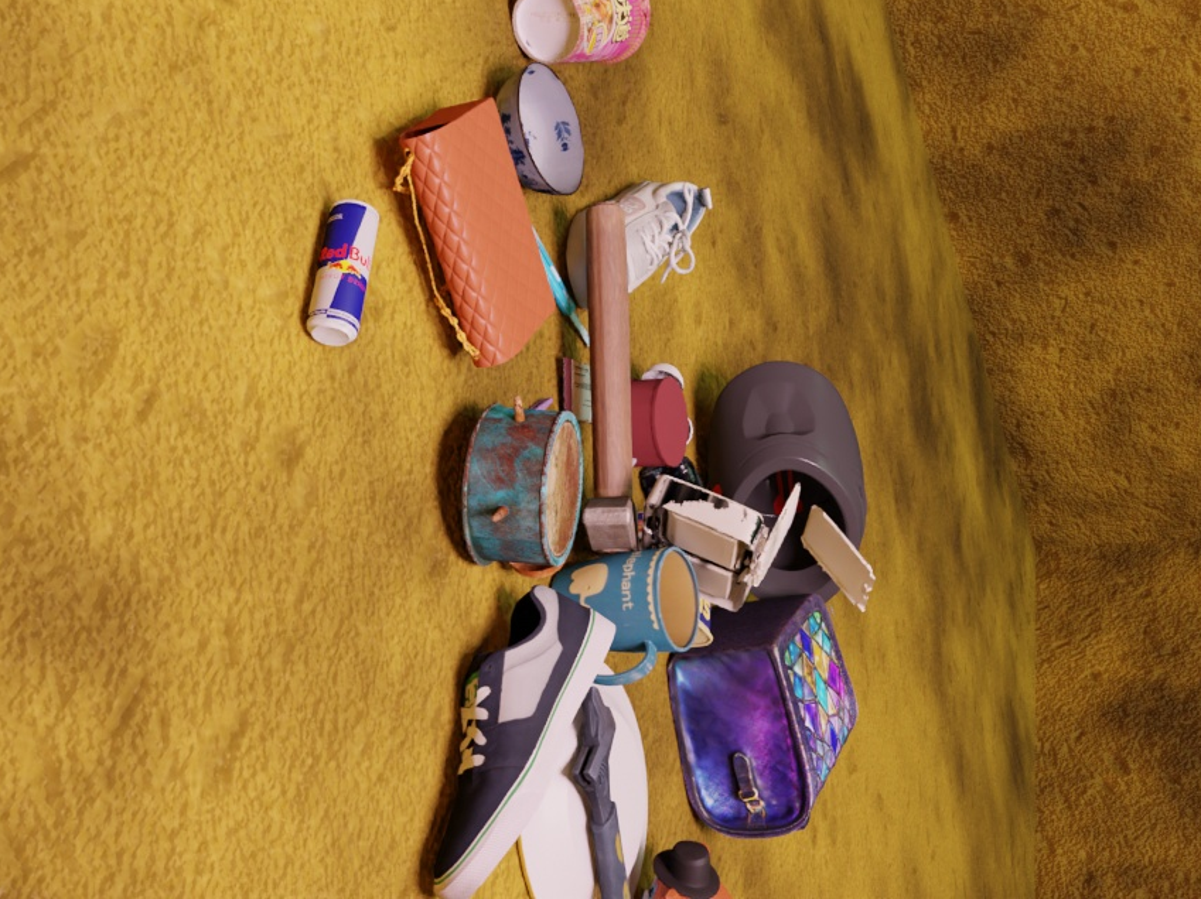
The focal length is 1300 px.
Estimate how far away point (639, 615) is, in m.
1.00
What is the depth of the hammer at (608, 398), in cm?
109.1
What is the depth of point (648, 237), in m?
1.19
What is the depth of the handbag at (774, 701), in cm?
129.5
